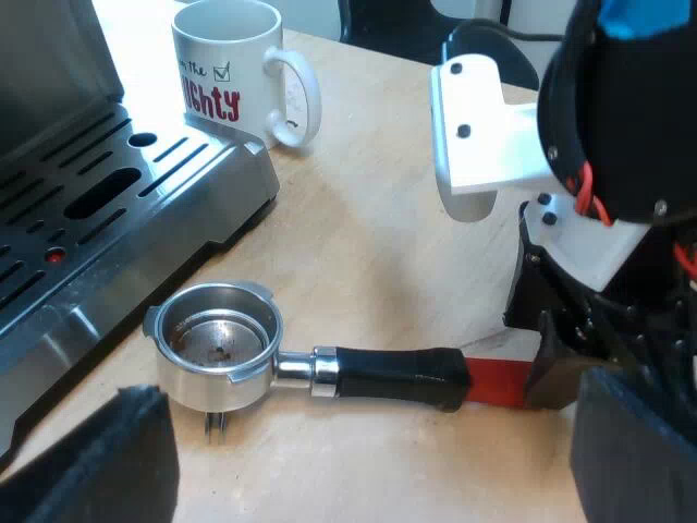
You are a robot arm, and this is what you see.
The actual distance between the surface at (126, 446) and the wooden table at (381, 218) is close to 391 mm.
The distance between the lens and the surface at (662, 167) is 191 mm.
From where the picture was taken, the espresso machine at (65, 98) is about 446 mm away.
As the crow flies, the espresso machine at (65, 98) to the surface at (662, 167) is 391 mm.
